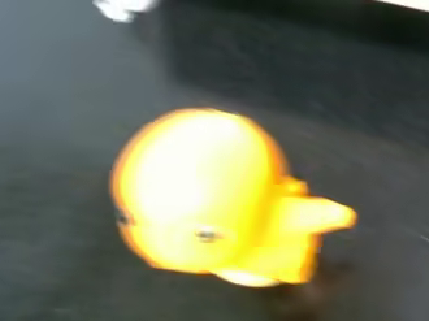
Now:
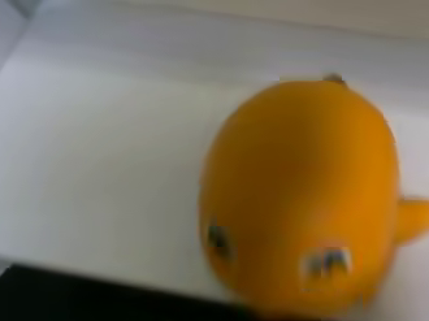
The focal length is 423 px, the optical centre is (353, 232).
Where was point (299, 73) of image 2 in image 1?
out of view
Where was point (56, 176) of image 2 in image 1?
out of view
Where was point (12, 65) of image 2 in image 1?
out of view
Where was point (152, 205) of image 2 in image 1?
out of view
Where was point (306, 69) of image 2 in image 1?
out of view
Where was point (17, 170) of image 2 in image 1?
out of view
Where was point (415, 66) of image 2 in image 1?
out of view
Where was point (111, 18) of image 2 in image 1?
out of view
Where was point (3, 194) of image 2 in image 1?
out of view
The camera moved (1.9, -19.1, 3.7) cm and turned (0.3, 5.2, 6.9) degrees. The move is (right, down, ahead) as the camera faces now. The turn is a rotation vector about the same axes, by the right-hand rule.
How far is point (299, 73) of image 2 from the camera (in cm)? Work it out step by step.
Match in image 1: out of view, so can't triangulate
Depth ≈ 27.5 cm
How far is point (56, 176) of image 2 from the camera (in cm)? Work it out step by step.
Match in image 1: out of view, so can't triangulate
Depth ≈ 24.9 cm
